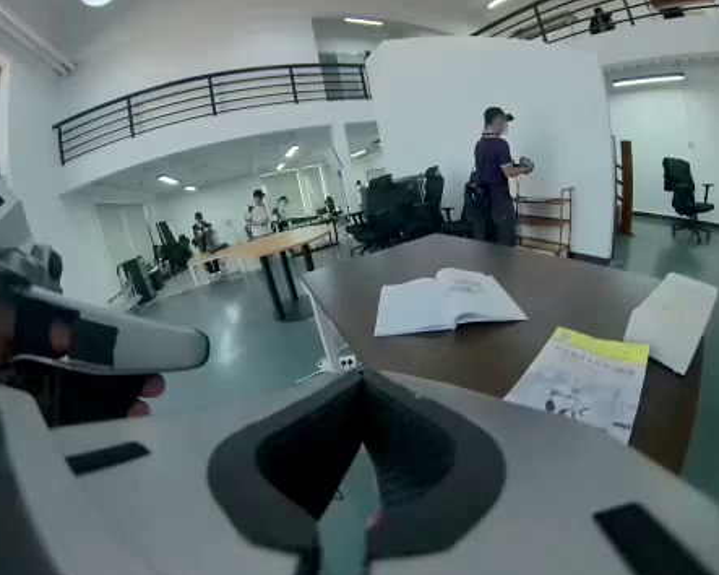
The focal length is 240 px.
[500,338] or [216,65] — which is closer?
[500,338]

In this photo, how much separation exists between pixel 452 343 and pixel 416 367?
11.3 cm

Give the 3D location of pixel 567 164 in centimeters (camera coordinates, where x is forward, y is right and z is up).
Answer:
(188.0, 217.7, 121.3)

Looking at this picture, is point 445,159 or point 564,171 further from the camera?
point 445,159

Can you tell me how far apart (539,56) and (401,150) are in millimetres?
2605

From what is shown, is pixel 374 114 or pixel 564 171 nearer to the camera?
pixel 564 171

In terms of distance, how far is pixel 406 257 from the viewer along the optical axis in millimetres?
1205

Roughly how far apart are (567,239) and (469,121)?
195.3cm

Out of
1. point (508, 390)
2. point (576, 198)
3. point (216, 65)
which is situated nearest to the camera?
point (508, 390)

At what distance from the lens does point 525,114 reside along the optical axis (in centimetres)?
202.3

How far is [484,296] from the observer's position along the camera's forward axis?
66.9cm

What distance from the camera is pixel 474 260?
100.8 centimetres

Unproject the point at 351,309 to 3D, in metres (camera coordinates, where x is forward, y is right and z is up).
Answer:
(0.779, -0.026, -0.070)

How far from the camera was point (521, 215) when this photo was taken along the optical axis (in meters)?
2.450

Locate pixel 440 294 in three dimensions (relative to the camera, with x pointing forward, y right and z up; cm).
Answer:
(71.7, 24.3, -2.5)

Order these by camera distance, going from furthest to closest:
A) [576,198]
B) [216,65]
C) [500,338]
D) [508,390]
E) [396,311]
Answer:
1. [216,65]
2. [576,198]
3. [396,311]
4. [500,338]
5. [508,390]

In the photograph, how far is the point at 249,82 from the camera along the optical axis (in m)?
3.308

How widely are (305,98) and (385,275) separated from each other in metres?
4.660

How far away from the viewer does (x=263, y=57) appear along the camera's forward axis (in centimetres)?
327.1

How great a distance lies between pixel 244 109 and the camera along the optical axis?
3.450m

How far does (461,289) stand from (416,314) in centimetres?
15.8

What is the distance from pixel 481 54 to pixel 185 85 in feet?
15.522

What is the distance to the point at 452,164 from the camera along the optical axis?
3.125 m
